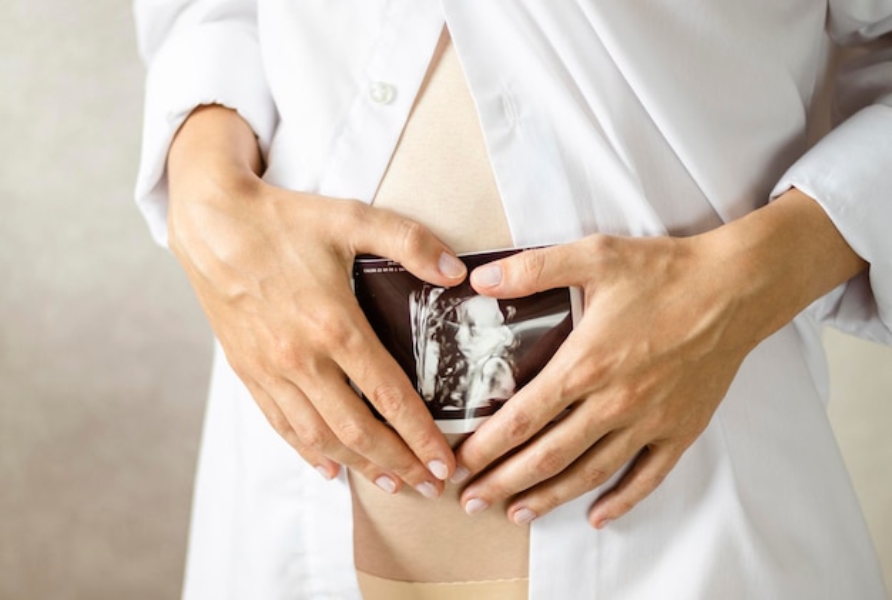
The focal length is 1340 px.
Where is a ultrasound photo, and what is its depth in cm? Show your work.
Location: (462, 338)
Opposite edges: (359, 304), (547, 361)
Size in the image = sqrt((547 - 359)^2 + (361 - 304)^2) = 196 px
True size: about 8.8 cm
Distance = focal length * true size / size in the image = 1340 * 8.8 / 196 = 60.2 cm
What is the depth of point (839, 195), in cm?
62.7
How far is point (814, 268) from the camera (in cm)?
62.7
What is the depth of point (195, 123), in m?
0.68
